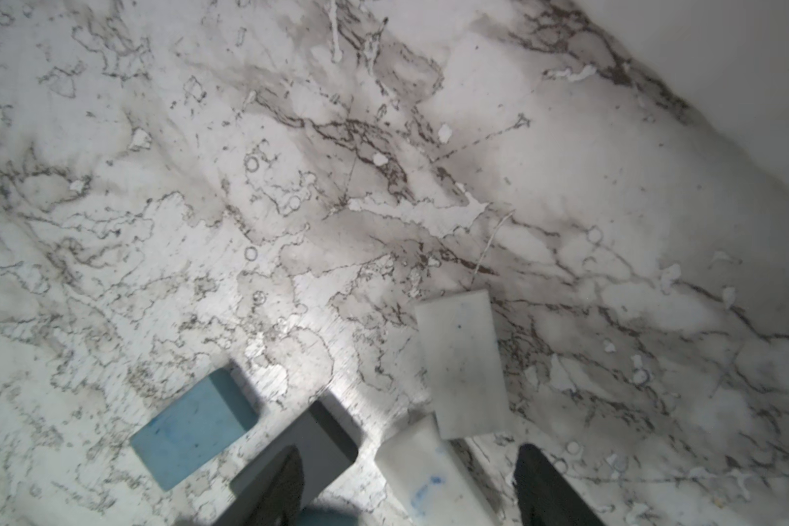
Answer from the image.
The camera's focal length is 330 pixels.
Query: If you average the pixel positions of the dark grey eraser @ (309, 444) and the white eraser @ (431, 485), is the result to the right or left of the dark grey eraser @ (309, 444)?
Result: right
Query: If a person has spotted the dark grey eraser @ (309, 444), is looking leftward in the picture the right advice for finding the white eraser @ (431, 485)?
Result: no
